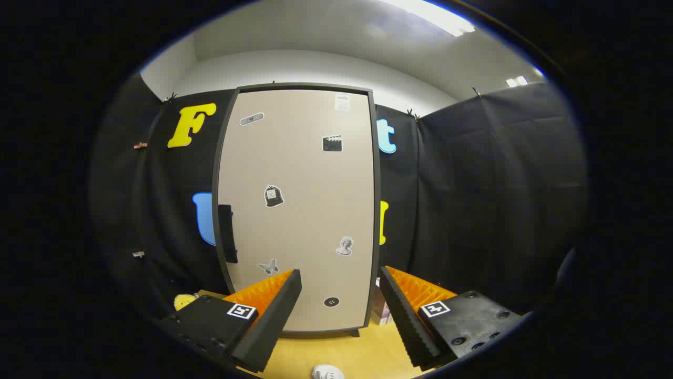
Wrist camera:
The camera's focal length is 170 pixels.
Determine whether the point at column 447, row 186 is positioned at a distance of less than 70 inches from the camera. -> yes
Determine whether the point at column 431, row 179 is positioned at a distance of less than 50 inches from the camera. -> yes
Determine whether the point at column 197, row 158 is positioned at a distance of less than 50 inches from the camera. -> yes
